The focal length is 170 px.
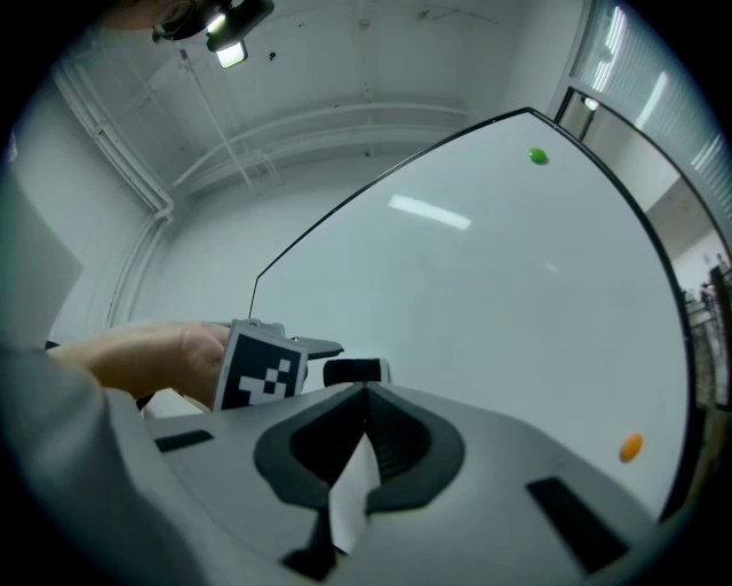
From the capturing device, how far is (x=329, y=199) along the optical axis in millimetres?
1493

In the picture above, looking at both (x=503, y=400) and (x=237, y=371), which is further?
(x=503, y=400)

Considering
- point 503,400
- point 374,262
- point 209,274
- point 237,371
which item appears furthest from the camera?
point 209,274

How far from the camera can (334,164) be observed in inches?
68.49

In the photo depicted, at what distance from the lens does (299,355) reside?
0.107 m

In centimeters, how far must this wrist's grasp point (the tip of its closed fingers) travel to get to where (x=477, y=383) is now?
15.0

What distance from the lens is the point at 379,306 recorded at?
284 mm

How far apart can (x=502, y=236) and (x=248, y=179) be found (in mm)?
2224

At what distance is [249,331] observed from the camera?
0.273 ft

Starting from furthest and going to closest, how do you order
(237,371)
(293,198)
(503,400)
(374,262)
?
(293,198)
(374,262)
(503,400)
(237,371)

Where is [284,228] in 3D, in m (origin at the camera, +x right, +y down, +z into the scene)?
(-0.739, -0.600, 1.380)

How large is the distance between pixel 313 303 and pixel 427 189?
1.152 ft

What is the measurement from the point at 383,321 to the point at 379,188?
1.066ft

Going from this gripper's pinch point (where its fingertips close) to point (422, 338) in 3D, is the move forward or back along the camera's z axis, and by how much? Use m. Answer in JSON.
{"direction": "forward", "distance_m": 0.116}

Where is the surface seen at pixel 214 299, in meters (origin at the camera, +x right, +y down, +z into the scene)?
(-1.292, 0.026, 1.172)

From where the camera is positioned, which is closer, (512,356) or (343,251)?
(512,356)

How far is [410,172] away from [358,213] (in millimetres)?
155

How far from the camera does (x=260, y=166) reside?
1720 mm

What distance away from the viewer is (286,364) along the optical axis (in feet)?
0.322

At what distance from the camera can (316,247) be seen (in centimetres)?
48.5

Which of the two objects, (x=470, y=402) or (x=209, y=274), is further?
(x=209, y=274)

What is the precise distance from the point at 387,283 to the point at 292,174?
7.260 ft

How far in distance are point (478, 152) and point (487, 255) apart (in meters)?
0.226

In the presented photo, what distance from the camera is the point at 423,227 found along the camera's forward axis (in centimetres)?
27.2

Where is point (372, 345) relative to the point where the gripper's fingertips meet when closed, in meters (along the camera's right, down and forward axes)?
(0.014, 0.025, 0.163)

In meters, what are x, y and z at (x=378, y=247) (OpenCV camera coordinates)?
(0.019, -0.093, 0.325)

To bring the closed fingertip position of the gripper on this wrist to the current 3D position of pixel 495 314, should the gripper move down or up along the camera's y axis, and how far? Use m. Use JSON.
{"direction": "up", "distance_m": 0.032}
